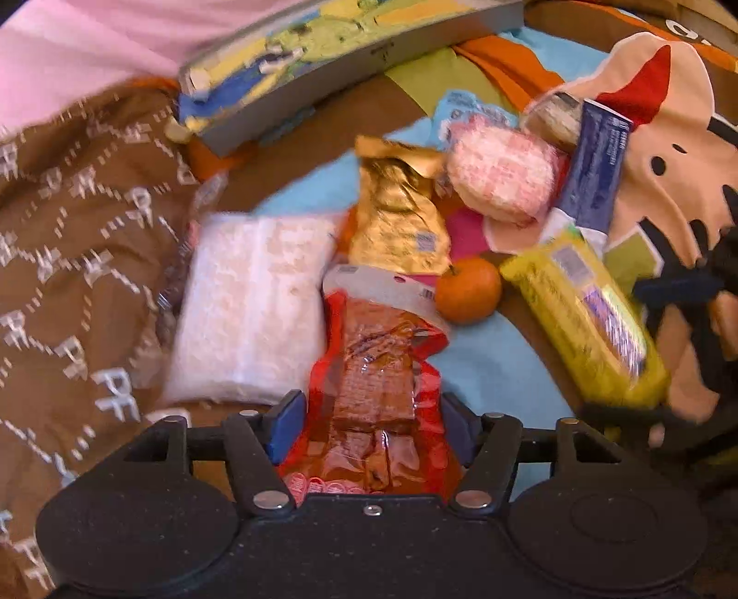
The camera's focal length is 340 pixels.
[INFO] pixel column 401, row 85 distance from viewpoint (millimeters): 245
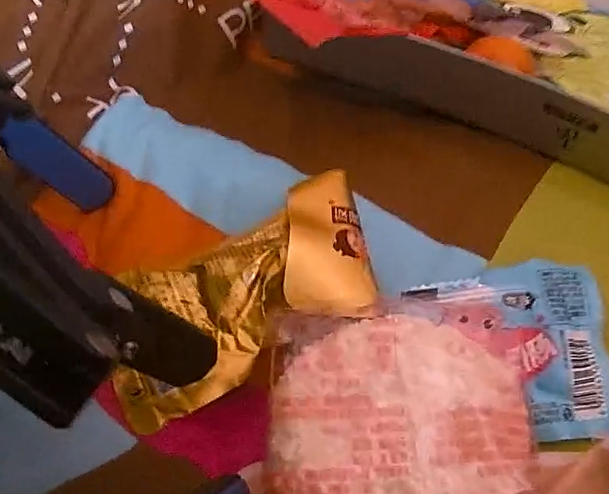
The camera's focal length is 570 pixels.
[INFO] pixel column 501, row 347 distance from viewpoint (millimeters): 177
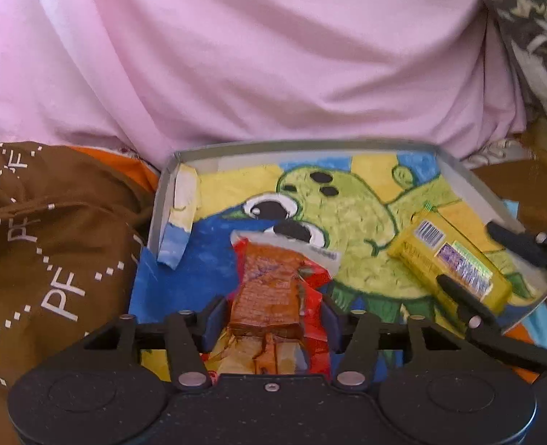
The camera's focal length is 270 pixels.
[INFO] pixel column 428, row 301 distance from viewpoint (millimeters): 183
